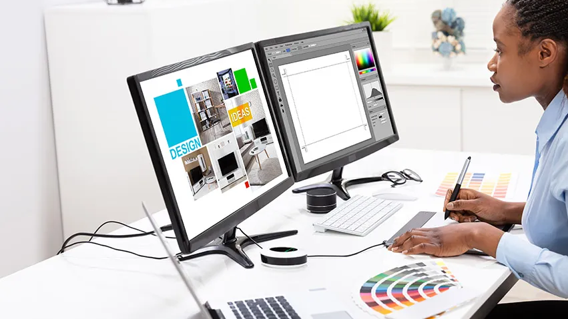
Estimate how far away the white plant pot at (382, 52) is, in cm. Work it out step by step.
Endpoints: (380, 31), (389, 69)
Physical span ≈ 19.1 cm
Apparent span = √((389 − 380)² + (69 − 31)²) = 39 px
Focal length ≈ 710 px
Distance = focal length × physical span ÷ apparent span = 710 × 19.1 ÷ 39 = 347.7 cm
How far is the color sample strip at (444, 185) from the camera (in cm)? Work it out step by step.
Endpoints: (454, 172), (440, 196)
Physical span ≈ 8.1 cm
Apparent span = √((454 − 440)² + (196 − 172)²) = 28 px
Distance = focal length × physical span ÷ apparent span = 710 × 8.1 ÷ 28 = 205.4 cm
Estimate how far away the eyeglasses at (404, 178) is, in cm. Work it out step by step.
Endpoints: (380, 177), (422, 181)
Physical span ≈ 12.9 cm
Apparent span = √((422 − 380)² + (181 − 177)²) = 42 px
Distance = focal length × physical span ÷ apparent span = 710 × 12.9 ÷ 42 = 218.1 cm
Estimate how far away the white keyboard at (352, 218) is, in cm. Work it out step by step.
Endpoints: (313, 225), (402, 204)
Physical span ≈ 22.6 cm
Apparent span = √((402 − 313)² + (225 − 204)²) = 91 px
Distance = focal length × physical span ÷ apparent span = 710 × 22.6 ÷ 91 = 176.3 cm
